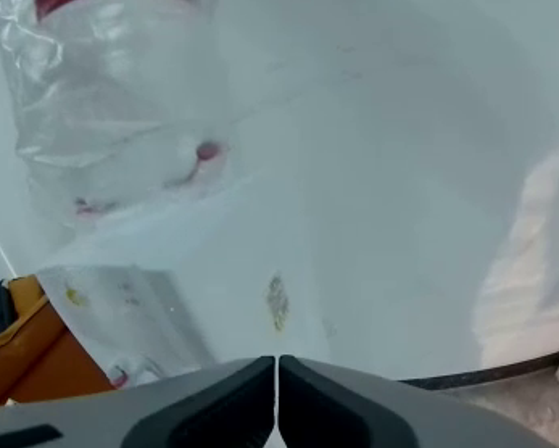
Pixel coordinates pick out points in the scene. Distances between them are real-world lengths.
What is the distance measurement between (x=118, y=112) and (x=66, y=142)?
61mm

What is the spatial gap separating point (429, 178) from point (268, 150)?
1.006 ft

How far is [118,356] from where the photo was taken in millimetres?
248

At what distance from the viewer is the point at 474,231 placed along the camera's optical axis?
425mm

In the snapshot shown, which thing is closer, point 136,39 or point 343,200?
point 136,39

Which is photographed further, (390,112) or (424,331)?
(424,331)

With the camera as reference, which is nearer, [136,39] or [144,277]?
[144,277]

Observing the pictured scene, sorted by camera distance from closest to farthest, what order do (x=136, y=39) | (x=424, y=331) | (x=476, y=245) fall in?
(x=136, y=39)
(x=476, y=245)
(x=424, y=331)

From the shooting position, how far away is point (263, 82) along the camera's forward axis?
410 millimetres

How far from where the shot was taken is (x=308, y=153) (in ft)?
1.451

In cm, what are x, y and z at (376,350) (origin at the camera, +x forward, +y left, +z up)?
(57.8, -26.2, -33.8)

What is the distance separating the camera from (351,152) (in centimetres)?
42.6

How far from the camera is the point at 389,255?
48.1 cm

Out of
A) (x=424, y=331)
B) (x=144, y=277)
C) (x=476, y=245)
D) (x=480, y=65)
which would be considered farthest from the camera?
(x=424, y=331)

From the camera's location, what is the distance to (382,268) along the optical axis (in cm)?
49.3

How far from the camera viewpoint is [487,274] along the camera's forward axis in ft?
1.472

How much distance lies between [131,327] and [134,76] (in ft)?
0.743

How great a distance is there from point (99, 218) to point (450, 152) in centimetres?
55.1

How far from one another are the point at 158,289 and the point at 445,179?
48.6cm

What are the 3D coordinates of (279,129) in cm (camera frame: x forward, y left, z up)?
(43.6, 0.0, 17.4)

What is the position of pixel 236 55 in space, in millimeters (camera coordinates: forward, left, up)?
(399, 79, 309)

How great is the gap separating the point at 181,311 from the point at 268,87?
16.00 inches

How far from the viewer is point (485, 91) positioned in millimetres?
325
